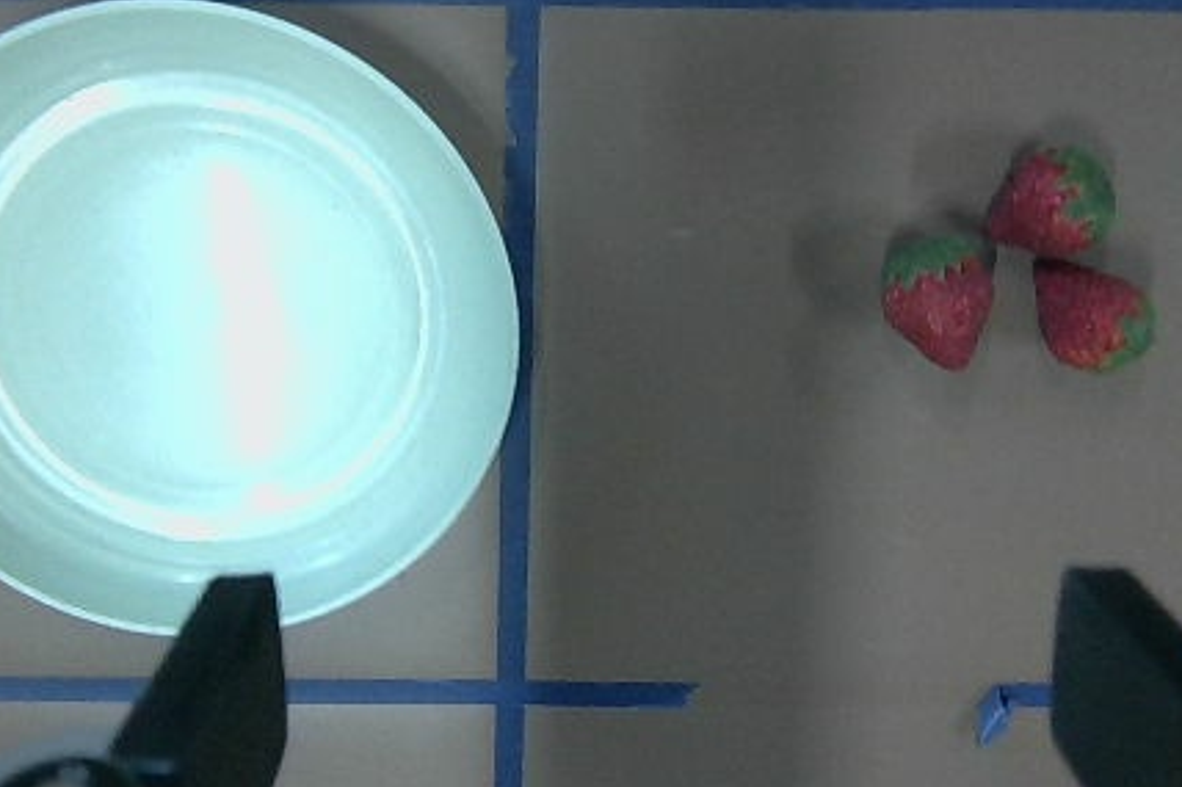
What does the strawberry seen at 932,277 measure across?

3.1 centimeters

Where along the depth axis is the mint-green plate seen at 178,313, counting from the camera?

39.7 centimeters

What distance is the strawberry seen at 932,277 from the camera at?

37.6 centimeters

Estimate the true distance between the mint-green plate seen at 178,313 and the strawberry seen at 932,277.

22.7 centimeters

